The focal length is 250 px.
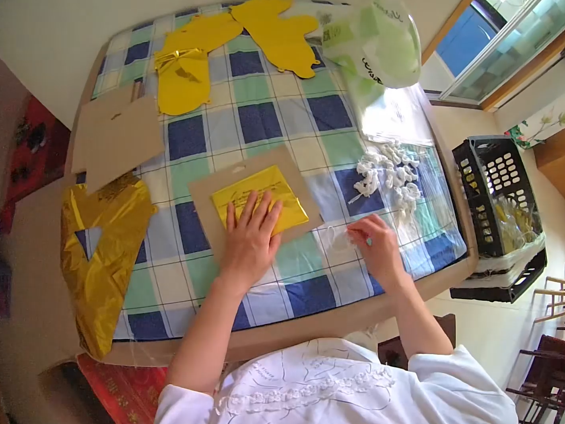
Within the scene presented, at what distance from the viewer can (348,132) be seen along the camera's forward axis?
462 millimetres

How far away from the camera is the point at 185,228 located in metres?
0.393

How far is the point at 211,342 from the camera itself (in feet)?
1.020

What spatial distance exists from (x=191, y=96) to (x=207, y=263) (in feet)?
1.113

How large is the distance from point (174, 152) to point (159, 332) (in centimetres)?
32.5

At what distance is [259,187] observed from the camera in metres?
0.414

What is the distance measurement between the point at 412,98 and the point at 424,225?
340 mm

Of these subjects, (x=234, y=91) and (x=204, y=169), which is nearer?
(x=204, y=169)

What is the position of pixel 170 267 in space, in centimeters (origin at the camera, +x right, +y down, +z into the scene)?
(-19.0, 9.3, 37.5)

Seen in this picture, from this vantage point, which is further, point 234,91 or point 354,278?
point 234,91

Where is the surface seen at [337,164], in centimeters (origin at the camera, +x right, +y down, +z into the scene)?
(10.2, -9.0, 44.7)

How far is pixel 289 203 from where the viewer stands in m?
0.415

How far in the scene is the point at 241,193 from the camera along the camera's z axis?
41.2cm

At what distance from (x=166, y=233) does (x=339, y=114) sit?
1.332 ft

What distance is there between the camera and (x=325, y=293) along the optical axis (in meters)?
0.390

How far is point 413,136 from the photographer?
49.3cm

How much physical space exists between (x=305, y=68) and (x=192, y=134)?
0.292 meters

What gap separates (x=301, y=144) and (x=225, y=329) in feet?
1.143

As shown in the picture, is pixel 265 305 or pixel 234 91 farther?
pixel 234 91

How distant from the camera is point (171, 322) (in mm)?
354

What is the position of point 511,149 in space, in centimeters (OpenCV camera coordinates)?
(74.9, -21.7, 51.7)
